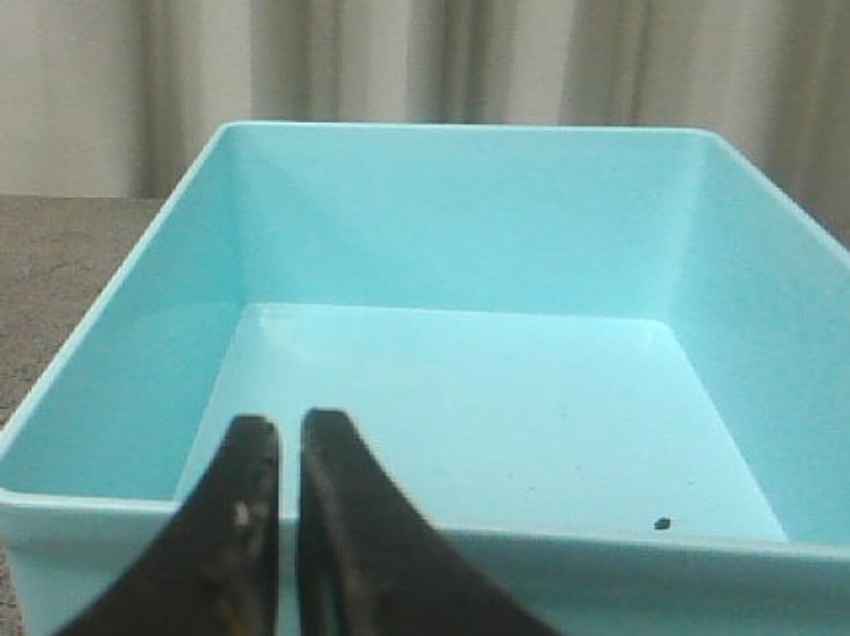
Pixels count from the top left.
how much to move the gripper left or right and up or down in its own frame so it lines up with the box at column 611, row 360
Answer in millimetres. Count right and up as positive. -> (157, -136)
